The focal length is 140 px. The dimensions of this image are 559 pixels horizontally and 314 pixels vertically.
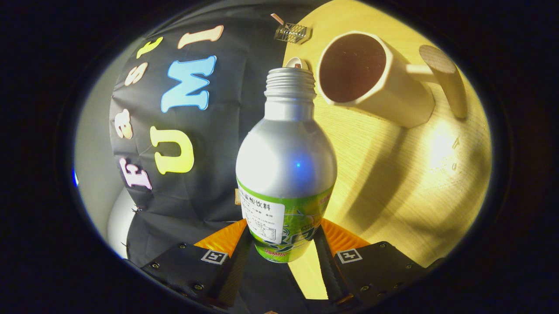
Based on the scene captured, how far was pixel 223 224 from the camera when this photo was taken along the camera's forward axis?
0.904m

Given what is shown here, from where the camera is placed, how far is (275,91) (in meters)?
0.068

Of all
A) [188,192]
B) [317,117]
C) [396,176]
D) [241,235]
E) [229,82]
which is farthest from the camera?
[188,192]

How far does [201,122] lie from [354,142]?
2.358 ft

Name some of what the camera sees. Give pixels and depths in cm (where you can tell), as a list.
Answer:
- black cloth wall (218, 144): 70.7 cm
- plain grey backing (94, 144)

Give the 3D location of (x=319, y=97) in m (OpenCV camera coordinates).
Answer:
(0.087, -0.186, 0.314)

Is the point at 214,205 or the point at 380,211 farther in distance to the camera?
the point at 214,205

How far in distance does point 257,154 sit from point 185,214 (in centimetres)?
117.9

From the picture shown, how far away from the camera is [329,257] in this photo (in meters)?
0.072

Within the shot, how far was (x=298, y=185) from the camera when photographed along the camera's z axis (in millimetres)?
71

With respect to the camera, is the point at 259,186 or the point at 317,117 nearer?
the point at 259,186

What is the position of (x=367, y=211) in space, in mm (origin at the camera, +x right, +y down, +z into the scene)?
(137, 92, 192)

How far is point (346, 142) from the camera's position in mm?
246

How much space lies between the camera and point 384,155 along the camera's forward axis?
0.169 m

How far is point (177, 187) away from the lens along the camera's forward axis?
2.454 ft

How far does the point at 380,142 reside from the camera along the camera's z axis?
17.4 centimetres

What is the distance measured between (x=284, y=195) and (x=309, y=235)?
6.6 centimetres

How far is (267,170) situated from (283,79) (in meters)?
0.056
